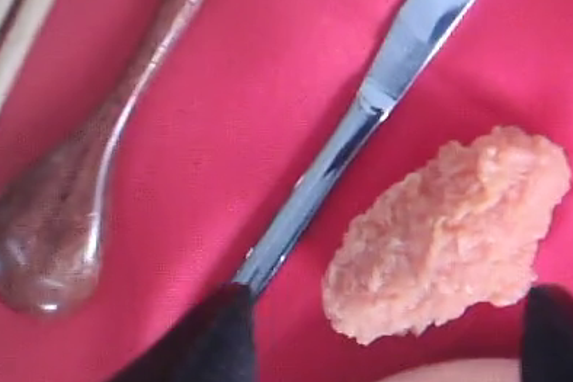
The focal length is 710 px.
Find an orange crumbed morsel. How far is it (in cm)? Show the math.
Pixel: (444, 244)
Edge pixels: (326, 273), (563, 197)
Apparent size = sqrt((563 - 326)**2 + (273 - 197)**2) = 249 px
Actual size ~ 6.5 cm
Distance = focal length * actual size / apparent size = 710 * 6.5 / 249 = 18.5 cm
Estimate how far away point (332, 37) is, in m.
0.200
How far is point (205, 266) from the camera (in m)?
0.215
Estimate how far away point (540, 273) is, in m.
0.194
